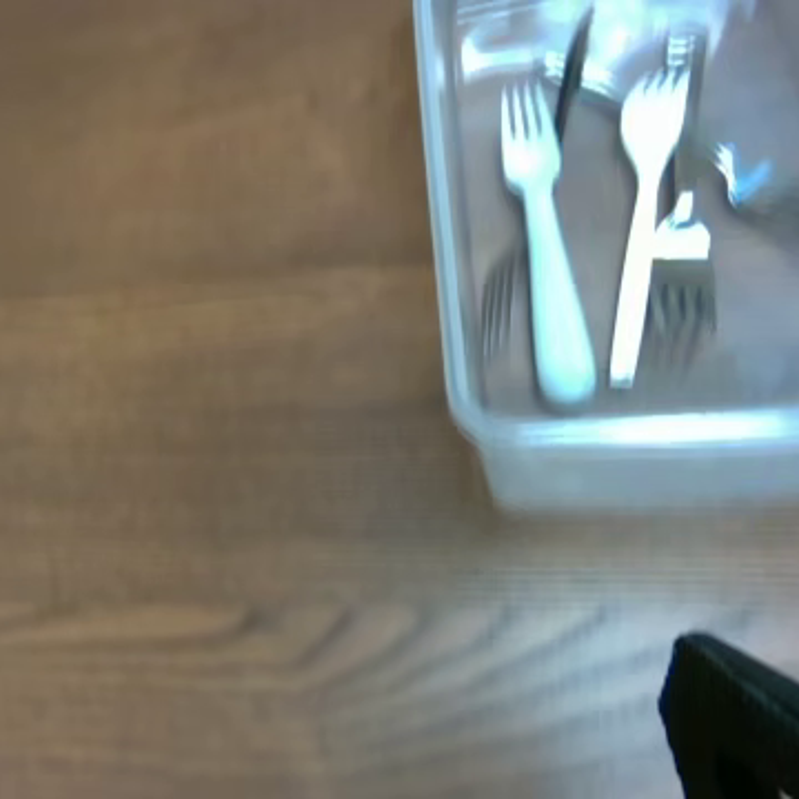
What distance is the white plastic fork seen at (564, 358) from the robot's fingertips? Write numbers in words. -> Twenty-four centimetres.
